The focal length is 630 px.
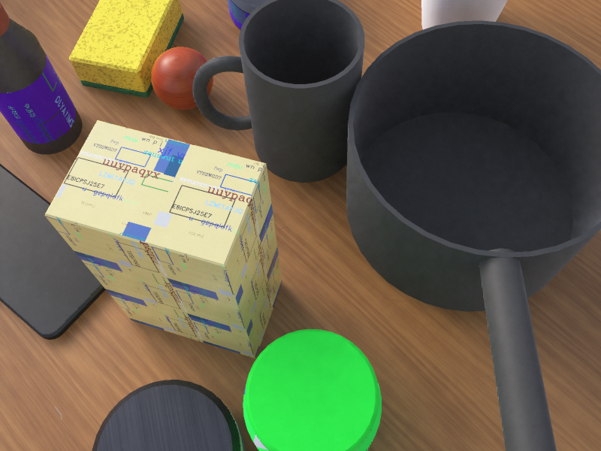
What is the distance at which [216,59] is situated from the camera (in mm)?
406

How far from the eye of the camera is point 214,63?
15.99 inches

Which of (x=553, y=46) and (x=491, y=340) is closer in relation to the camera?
(x=491, y=340)

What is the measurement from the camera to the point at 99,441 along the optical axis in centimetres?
35.9

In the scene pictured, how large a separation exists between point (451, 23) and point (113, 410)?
0.320 m

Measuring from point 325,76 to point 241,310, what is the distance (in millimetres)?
216

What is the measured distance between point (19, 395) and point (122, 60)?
9.97 inches

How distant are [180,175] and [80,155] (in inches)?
2.00

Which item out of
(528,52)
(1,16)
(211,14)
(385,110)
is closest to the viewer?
(1,16)

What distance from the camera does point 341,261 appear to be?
443mm

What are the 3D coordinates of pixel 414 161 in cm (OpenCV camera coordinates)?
(8.5, -4.8, 47.5)

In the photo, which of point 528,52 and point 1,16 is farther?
point 528,52

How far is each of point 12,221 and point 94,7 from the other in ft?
0.716

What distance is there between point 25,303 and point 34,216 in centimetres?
6.6

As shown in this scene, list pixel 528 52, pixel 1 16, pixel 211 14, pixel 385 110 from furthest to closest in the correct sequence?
pixel 211 14
pixel 385 110
pixel 528 52
pixel 1 16

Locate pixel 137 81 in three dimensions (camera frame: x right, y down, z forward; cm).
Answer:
(-12.8, -11.2, 49.5)

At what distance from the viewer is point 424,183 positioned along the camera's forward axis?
1.528 ft

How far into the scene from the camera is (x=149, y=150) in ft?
1.002

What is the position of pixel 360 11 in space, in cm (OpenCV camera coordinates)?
(5.2, -18.6, 55.0)

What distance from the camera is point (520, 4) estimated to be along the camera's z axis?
0.549 metres

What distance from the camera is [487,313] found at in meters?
0.329

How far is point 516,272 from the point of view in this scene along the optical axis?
0.335m

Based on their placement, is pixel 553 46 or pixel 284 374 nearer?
pixel 284 374
